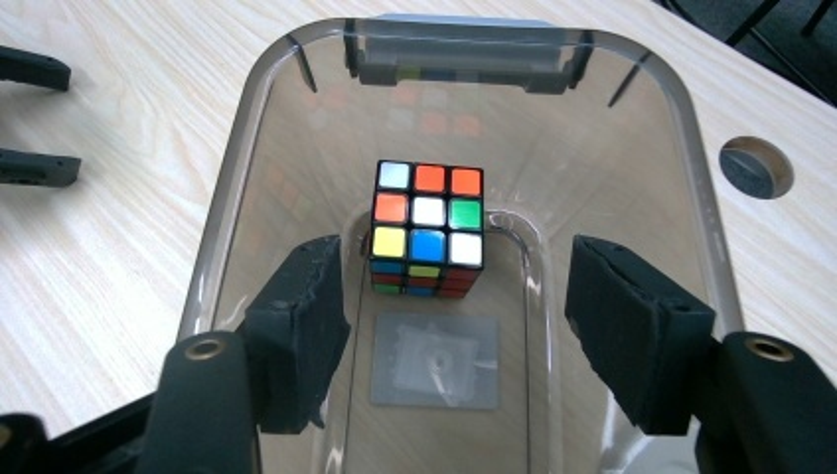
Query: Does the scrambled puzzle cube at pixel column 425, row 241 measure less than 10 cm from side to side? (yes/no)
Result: yes
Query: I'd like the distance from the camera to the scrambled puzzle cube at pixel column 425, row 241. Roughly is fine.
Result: I'd say 21 cm.
